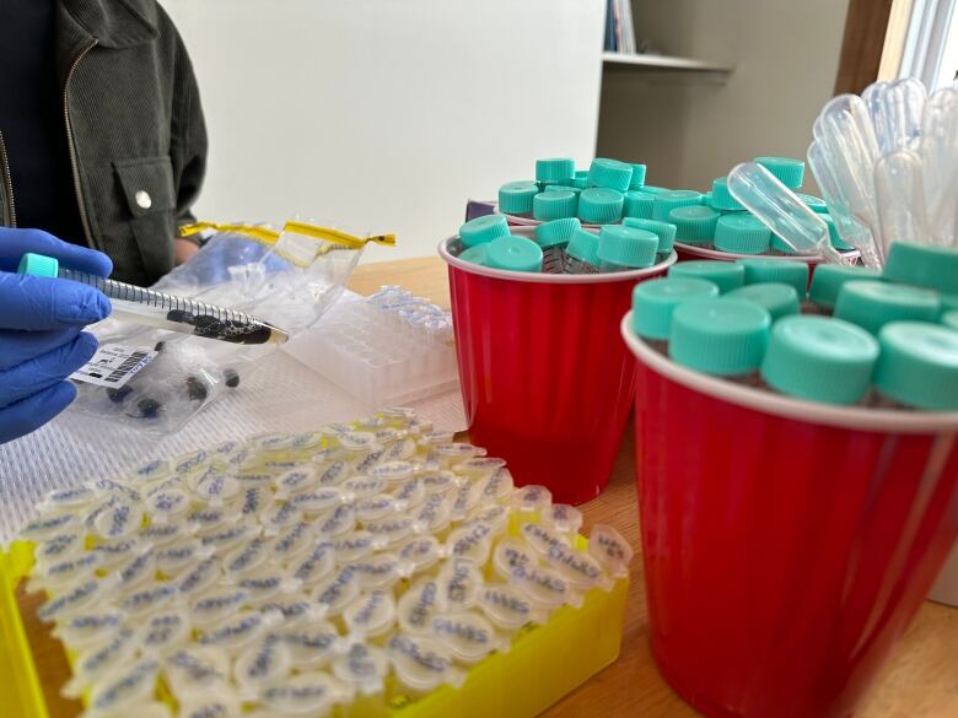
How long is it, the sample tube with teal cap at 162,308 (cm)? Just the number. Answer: 11.9
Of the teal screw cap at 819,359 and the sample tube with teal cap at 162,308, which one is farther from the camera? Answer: sample tube with teal cap
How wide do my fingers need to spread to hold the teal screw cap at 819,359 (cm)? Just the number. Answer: 2.6
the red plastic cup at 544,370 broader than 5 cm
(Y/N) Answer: Y
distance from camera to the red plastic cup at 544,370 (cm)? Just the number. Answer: 31.0
